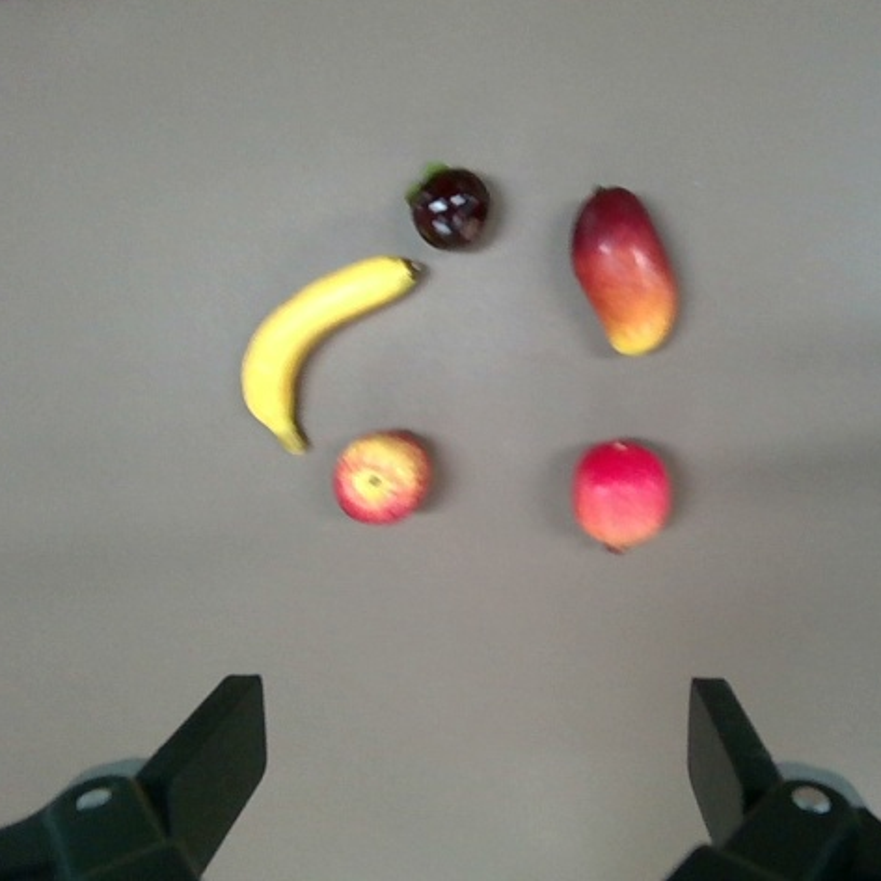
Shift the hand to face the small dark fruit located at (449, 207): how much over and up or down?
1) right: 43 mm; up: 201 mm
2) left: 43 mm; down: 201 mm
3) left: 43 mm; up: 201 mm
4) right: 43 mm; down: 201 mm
3
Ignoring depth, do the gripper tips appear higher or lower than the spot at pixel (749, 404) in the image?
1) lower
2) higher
1
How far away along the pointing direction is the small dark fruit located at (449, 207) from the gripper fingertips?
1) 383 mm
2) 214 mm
1
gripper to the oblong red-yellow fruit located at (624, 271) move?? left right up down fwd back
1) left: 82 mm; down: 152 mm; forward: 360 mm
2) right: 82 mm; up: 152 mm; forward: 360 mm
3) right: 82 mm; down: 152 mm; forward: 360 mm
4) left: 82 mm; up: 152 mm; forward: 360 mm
2
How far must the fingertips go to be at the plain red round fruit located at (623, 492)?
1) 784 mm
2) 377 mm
2
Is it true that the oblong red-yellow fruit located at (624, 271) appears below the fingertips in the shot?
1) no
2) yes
1
